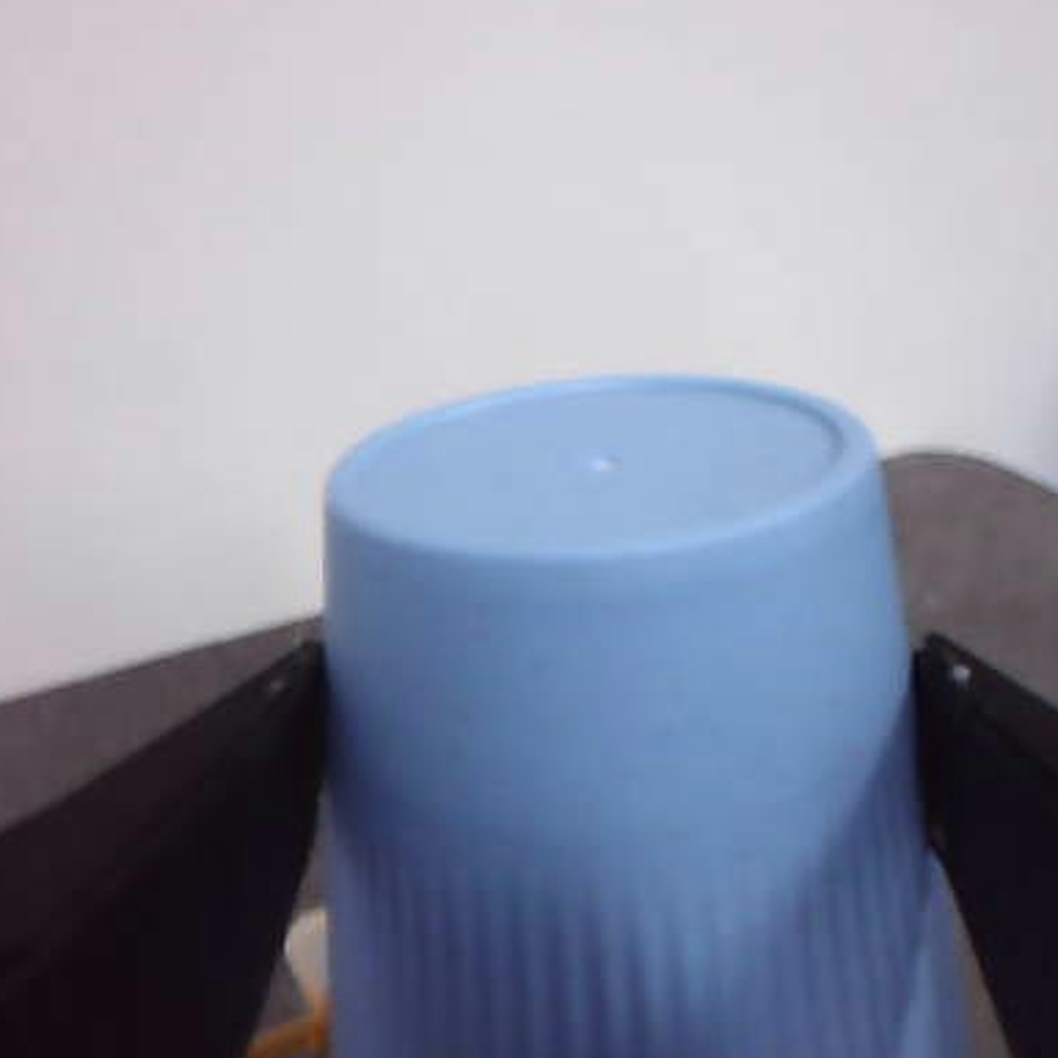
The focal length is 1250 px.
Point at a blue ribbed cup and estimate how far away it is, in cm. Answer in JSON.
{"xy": [618, 731], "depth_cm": 10.5}
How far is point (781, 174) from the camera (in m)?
0.770
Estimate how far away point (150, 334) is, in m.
0.607
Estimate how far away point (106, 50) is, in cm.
55.4
